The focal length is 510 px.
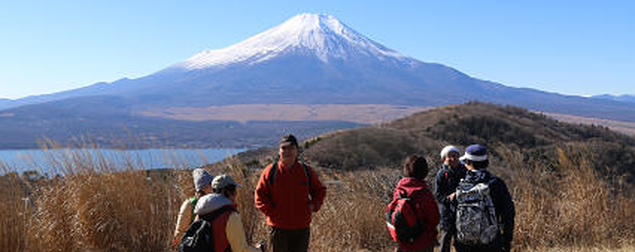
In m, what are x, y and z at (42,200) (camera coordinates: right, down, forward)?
(-2.82, 0.76, 5.22)

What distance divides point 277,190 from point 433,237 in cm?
135

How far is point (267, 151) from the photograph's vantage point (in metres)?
30.2

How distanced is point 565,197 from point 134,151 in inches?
227

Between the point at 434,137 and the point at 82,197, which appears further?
the point at 434,137

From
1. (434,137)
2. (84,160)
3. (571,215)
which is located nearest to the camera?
(84,160)

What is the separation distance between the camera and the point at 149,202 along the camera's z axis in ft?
18.6

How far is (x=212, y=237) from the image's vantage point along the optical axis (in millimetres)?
3116

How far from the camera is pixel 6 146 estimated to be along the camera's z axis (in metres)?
64.8

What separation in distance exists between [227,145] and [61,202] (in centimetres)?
7409

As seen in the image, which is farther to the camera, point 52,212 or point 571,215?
point 571,215

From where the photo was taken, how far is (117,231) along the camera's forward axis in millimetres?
5345

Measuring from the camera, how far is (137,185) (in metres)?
5.66

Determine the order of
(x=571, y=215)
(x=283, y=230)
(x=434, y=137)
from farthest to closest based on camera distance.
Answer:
1. (x=434, y=137)
2. (x=571, y=215)
3. (x=283, y=230)

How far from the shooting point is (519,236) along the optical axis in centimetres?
683

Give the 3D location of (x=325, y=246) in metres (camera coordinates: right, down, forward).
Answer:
(0.10, 1.53, 6.51)

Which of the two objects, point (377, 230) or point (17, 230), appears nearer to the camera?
point (17, 230)

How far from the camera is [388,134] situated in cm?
2712

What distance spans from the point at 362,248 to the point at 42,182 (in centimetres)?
398

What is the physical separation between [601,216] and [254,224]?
15.3ft

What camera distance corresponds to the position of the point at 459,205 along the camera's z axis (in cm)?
378

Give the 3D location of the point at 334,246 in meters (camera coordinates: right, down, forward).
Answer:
(0.22, 1.56, 6.63)

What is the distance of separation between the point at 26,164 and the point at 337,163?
16728 mm
